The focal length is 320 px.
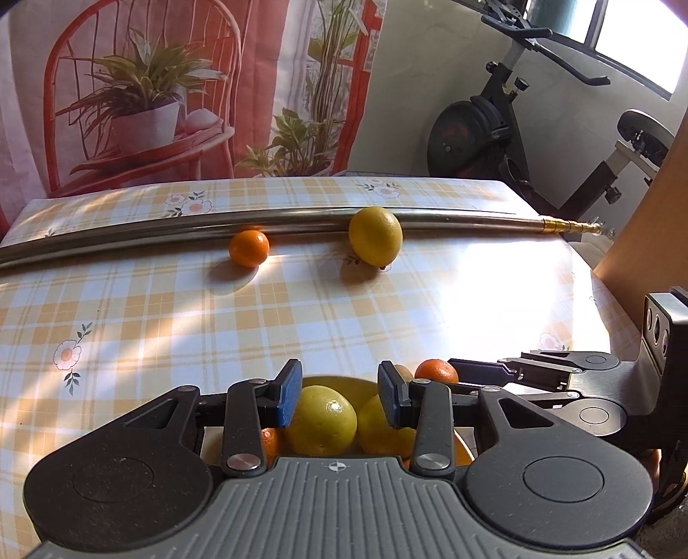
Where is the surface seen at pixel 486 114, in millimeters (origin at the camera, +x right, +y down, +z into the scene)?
(561, -675, 995)

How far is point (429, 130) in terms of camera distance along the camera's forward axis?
1.41 meters

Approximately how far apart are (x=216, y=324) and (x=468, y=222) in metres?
0.34

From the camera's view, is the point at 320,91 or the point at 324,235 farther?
the point at 320,91

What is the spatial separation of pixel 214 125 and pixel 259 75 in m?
0.15

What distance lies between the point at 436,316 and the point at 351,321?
0.283 ft

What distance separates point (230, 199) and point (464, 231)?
1.026 feet

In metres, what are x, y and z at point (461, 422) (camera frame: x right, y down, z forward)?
(0.040, 0.042, 0.093)

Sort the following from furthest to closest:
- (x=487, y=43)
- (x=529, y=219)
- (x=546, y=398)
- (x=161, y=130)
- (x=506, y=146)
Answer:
(x=487, y=43) > (x=506, y=146) > (x=161, y=130) > (x=529, y=219) > (x=546, y=398)

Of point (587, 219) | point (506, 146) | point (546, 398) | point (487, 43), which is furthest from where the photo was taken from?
point (487, 43)

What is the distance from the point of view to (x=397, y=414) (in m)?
0.10

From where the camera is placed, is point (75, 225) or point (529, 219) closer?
point (75, 225)

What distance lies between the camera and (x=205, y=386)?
0.22 meters

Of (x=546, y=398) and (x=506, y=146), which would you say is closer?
(x=546, y=398)

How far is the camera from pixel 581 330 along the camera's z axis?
32.7 cm

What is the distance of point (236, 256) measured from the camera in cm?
28.9

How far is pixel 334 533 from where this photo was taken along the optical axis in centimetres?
4.2

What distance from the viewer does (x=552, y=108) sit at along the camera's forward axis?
0.93m

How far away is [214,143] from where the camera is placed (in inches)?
24.30

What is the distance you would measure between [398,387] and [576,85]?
1.40 meters

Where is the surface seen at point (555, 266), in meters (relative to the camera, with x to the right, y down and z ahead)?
(0.334, -0.039, 0.412)

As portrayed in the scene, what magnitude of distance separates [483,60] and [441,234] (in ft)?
4.46

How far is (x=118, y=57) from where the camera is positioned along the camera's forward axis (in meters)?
0.32
